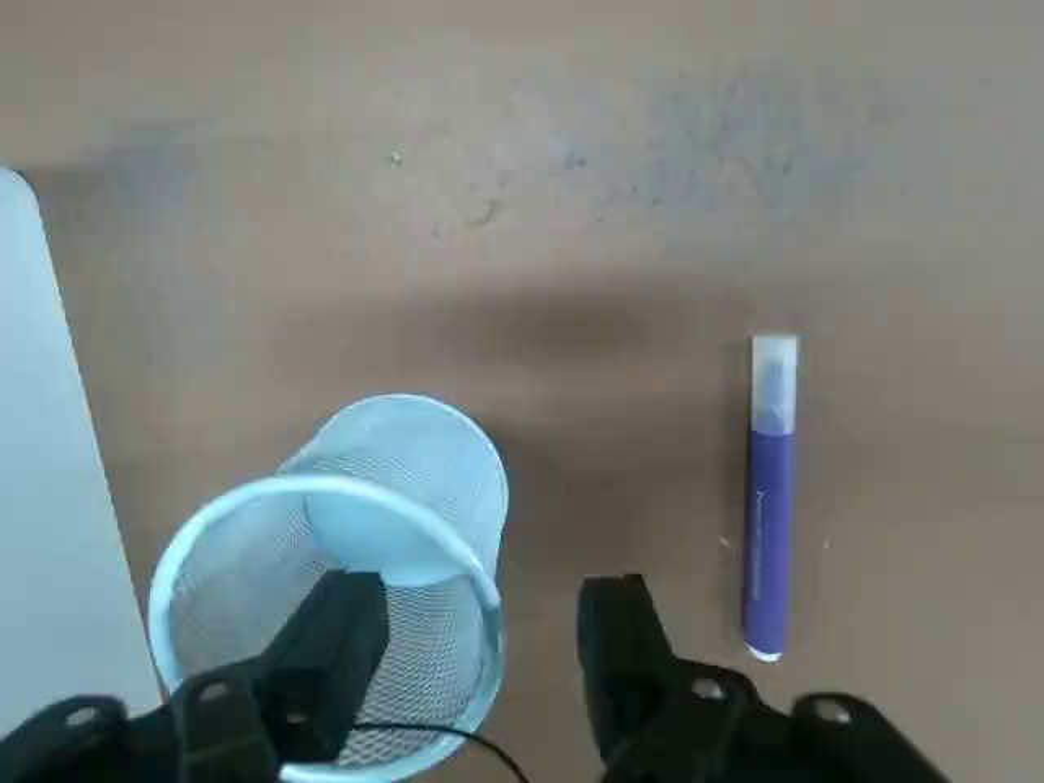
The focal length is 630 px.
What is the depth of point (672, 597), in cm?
25.8
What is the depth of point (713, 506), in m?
0.25
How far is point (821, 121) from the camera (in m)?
0.21
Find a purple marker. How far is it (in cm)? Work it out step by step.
Location: (774, 351)
Endpoints: (747, 497), (791, 498)
Size in pixels = sqrt((791 - 747)^2 + (498 - 497)^2) = 44 px
True size ≈ 1.6 cm
Depth = focal length * true size / size in pixels = 630 * 1.6 / 44 = 22.9 cm
